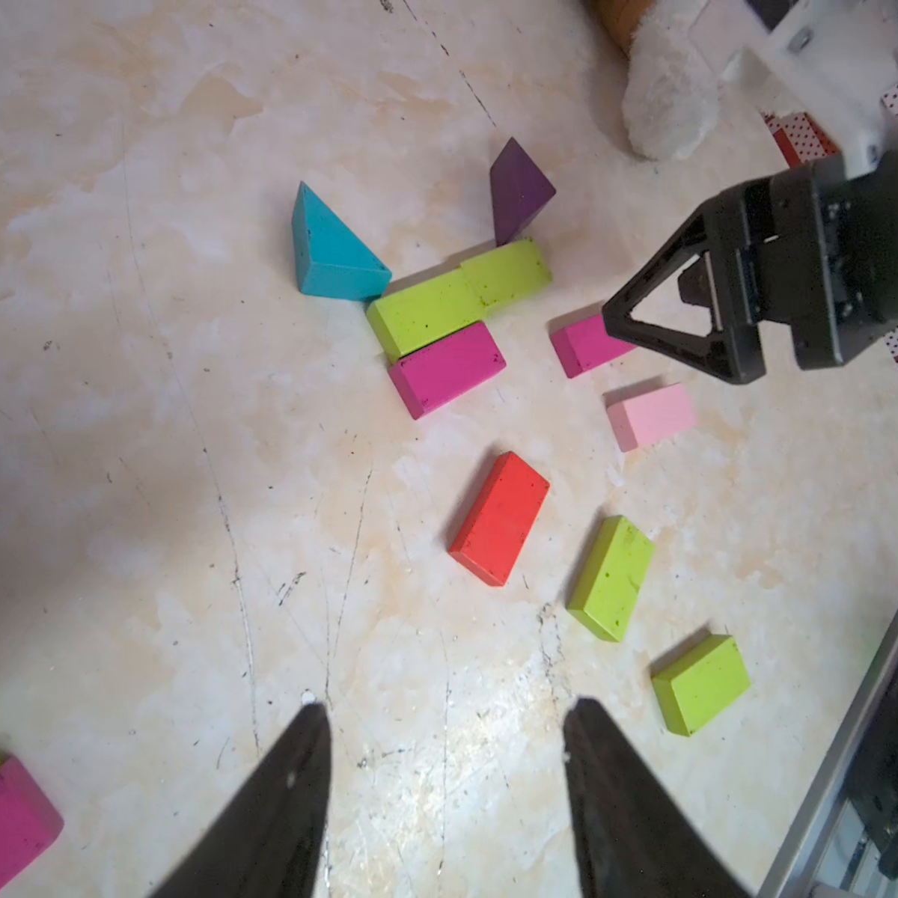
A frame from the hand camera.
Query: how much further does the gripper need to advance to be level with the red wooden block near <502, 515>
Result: 15.3 cm
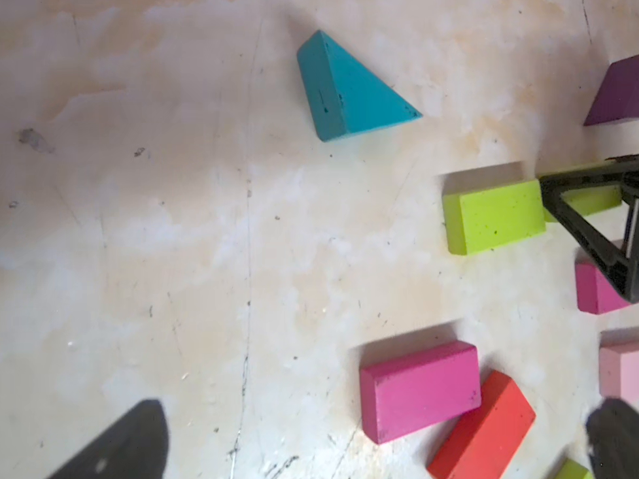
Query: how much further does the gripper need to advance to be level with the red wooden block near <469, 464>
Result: 7.1 cm
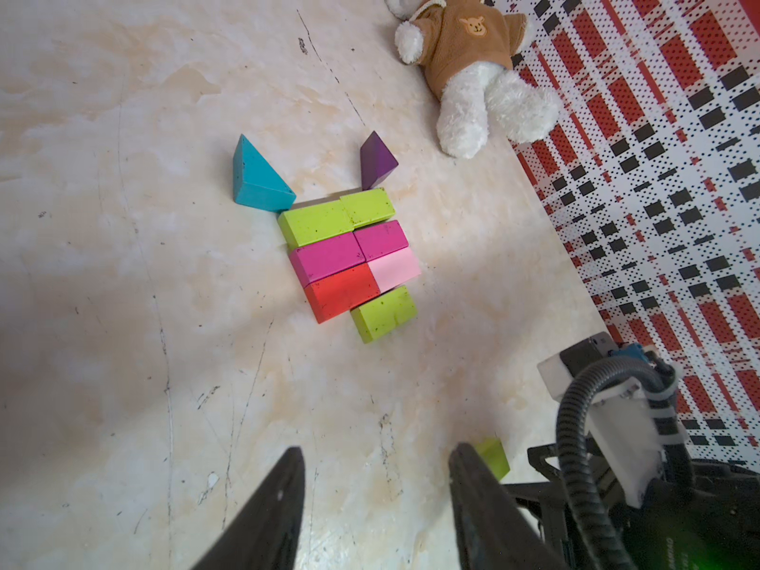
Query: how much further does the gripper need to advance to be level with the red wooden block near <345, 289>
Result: 17.2 cm
